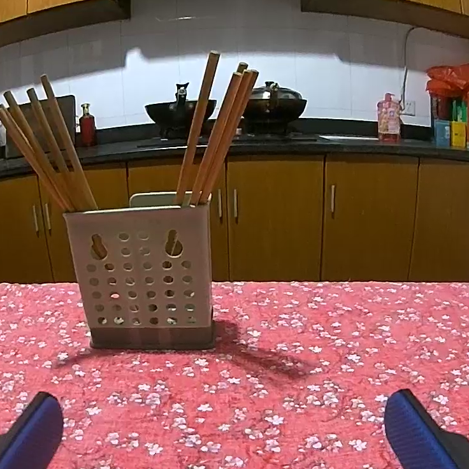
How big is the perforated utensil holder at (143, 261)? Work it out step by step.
Real size: about 15.3 cm
Opposite edges: (135, 195), (142, 348)
Size in pixels = sqrt((142 - 135)^2 + (348 - 195)^2) = 153 px
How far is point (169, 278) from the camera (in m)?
0.357
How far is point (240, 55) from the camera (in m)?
1.723
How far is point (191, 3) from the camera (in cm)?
160.7
